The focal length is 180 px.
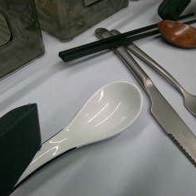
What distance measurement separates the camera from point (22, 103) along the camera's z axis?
16.3 centimetres

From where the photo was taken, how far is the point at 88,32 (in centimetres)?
23.6

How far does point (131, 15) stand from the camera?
27.1cm

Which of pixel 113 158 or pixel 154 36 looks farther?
pixel 154 36

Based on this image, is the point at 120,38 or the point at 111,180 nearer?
the point at 111,180

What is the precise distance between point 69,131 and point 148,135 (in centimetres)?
6.4

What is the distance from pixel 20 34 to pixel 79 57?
0.193ft

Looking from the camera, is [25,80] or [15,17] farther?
[25,80]

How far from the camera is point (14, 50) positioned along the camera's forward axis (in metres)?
0.17

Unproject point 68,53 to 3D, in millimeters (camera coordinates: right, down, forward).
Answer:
(-30, -45, 184)

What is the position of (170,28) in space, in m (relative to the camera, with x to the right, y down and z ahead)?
(0.091, -0.088, 0.217)

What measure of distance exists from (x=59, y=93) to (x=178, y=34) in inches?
6.42

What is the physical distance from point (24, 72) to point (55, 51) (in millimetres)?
44

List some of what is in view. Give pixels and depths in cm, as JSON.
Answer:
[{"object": "glossy white ceramic spoon", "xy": [100, 114], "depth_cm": 14.4}, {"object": "matching silver fork", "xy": [186, 98], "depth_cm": 16.6}, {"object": "dull silver steel knife", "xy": [174, 126], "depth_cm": 14.6}]

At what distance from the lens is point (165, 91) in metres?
0.17

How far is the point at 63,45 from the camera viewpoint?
218 mm

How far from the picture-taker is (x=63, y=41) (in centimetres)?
22.3

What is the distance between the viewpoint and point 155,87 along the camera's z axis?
17.3 centimetres
